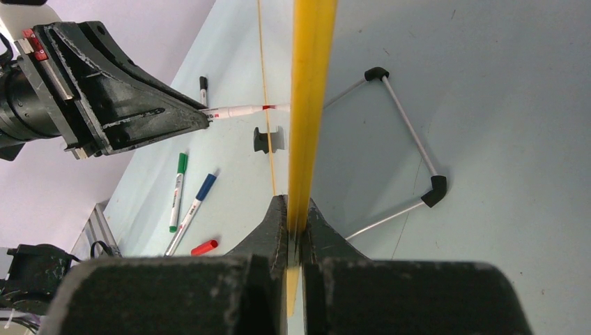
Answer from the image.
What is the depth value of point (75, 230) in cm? 74.1 cm
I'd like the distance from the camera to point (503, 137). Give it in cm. 20.7 cm
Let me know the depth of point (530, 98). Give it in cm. 20.5 cm
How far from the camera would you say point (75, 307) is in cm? 3.2 cm
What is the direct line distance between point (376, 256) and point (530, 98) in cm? 15.7 cm
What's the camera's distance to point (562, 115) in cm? 19.0 cm
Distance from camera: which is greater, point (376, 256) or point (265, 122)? point (265, 122)
